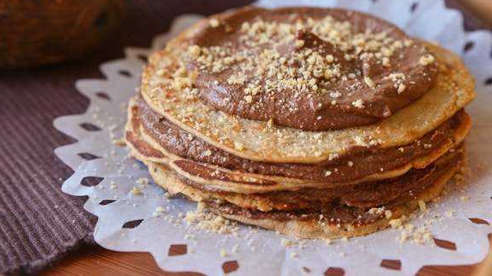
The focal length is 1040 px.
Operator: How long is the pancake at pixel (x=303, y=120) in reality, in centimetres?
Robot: 13.8cm.
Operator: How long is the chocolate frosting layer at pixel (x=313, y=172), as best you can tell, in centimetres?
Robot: 12.6cm.
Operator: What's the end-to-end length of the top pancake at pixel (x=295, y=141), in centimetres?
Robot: 13.1cm.
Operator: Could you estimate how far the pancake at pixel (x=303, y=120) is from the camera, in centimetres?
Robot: 41.3cm.
